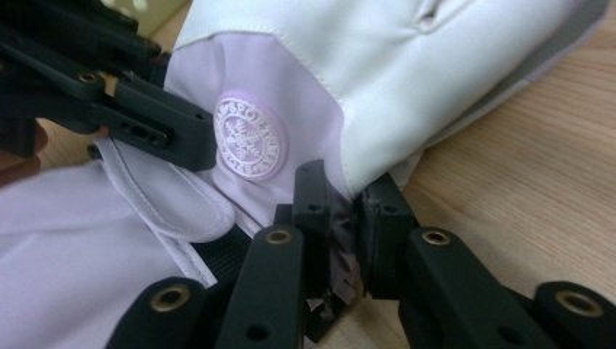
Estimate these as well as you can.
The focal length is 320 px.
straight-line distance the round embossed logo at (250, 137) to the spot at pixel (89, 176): 139 millimetres
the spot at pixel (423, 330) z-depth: 66 millimetres
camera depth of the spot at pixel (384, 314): 109 millimetres
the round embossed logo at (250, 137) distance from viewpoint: 97 millimetres
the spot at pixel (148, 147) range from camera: 99 millimetres
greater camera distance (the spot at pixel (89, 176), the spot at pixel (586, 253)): The spot at pixel (89, 176)
